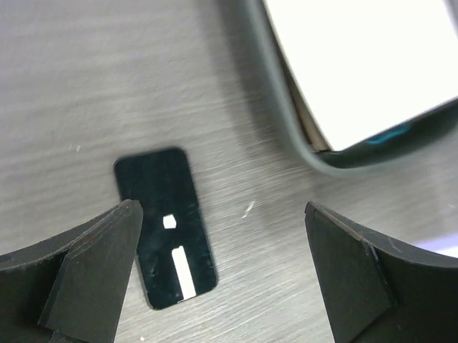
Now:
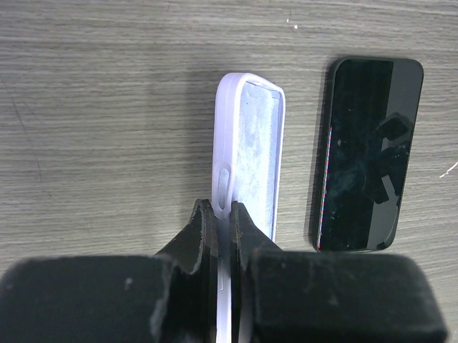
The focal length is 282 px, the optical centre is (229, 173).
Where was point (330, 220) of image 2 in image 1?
[151, 278]
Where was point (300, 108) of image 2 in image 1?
[101, 201]
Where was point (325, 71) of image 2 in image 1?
[110, 170]
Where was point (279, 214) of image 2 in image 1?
hidden
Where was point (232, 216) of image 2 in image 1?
on the gripper
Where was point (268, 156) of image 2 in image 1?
hidden
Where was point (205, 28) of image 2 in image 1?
[7, 167]
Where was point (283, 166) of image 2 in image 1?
hidden
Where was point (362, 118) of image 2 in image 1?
[150, 194]
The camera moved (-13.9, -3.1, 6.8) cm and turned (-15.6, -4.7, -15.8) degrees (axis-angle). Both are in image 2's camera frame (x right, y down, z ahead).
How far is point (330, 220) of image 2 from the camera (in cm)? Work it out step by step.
Match in image 1: (151, 278)
Lens distortion: small
With the camera's turn undone = (151, 278) rotated by (15.6, 4.7, 15.8) degrees = (165, 177)
Parallax in x = 165 - 330 = -165 px
Pixels from centre = 165 - 229 = -64 px
Depth = (focal length · move right - pixels from centre · move ahead) / parallax = (282 · (-13.9) - (-64) · 6.8) / (-165) = (-3919.8 - (-435.2)) / (-165) = -3484.6 / (-165) = 21.1 cm
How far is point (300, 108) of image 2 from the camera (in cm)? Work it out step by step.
Match in image 1: (101, 201)
Lens distortion: small
With the camera's turn undone = (101, 201) rotated by (15.6, 4.7, 15.8) degrees = (133, 92)
Parallax in x = 133 - 300 = -167 px
Pixels from centre = 133 - 229 = -96 px
Depth = (focal length · move right - pixels from centre · move ahead) / parallax = (282 · (-13.9) - (-96) · 6.8) / (-167) = (-3919.8 - (-652.8)) / (-167) = -3267 / (-167) = 19.6 cm
